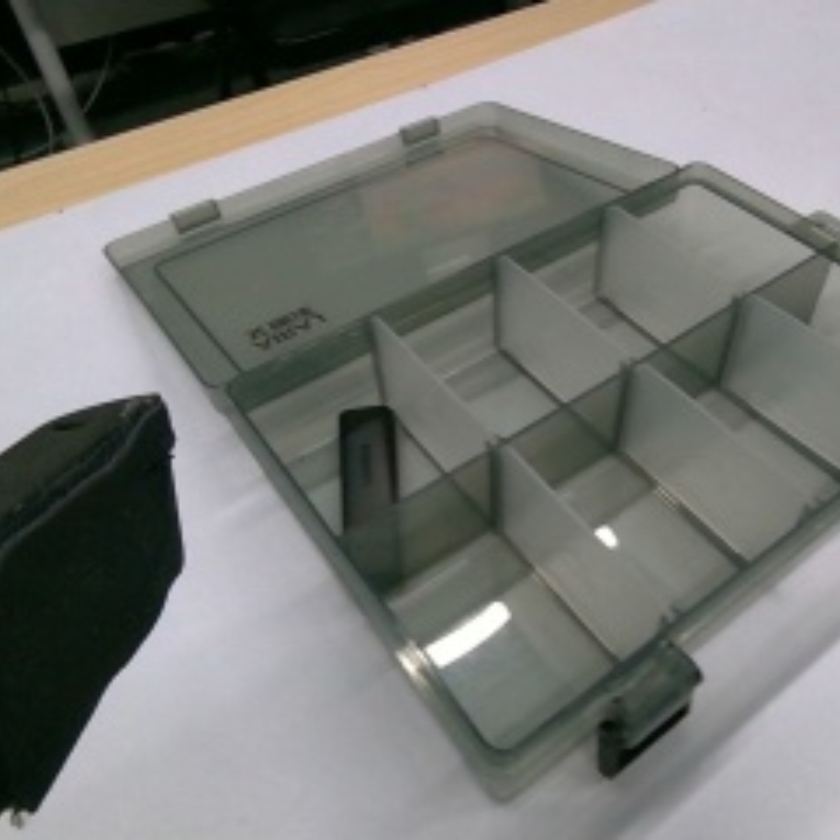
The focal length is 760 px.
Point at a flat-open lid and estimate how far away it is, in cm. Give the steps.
Pixel: (278, 260)
Edges: (158, 318), (559, 127)
Apparent span = √((559 - 158)² + (318 - 127)²) = 444 px
Physical span ≈ 19.5 cm
Distance = focal length · physical span / apparent span = 760 · 19.5 / 444 = 33.4 cm
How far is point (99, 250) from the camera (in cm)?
32.2
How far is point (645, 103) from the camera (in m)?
0.400
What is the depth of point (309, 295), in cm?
29.3
